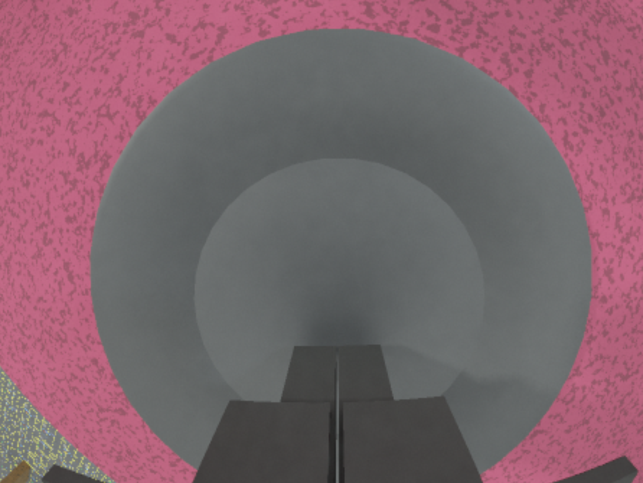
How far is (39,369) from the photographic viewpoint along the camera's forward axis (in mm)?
137

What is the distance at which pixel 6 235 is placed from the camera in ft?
0.416

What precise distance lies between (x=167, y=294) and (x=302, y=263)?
5.0 centimetres

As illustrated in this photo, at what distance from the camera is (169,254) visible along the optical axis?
111 millimetres

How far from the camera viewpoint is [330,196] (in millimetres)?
109

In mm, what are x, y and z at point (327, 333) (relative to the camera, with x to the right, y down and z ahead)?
(2, 32, 116)

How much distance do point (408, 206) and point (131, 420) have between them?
15.7 cm

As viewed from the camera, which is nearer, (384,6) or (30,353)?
(384,6)

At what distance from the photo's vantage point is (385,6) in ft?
0.335

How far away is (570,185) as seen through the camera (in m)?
0.090

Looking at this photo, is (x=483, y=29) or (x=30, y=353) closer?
(x=483, y=29)

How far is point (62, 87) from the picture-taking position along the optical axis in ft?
0.375

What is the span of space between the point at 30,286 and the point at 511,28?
0.793 ft

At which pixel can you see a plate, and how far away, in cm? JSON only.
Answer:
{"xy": [340, 238], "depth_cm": 11.1}

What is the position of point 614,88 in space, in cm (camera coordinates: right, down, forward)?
(12.2, -6.6, 9.7)

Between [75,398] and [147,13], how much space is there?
0.613ft

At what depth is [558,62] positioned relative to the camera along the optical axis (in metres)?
0.099
